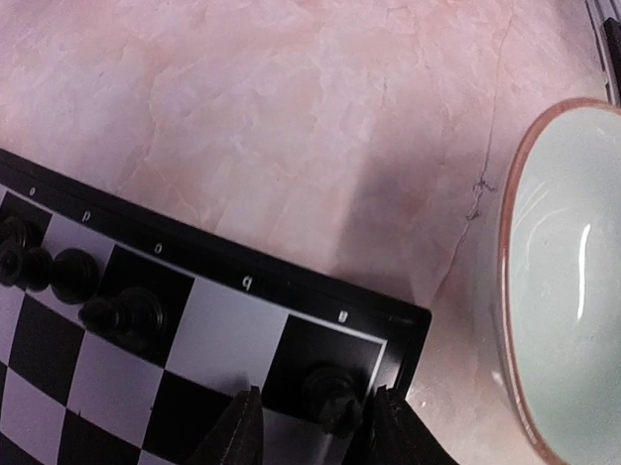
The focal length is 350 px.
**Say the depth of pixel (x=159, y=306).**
0.099m

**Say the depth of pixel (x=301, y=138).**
0.137m

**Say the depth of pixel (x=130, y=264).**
0.105m

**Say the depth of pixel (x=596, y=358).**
0.103m

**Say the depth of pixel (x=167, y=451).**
0.094m

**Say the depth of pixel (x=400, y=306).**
0.110m

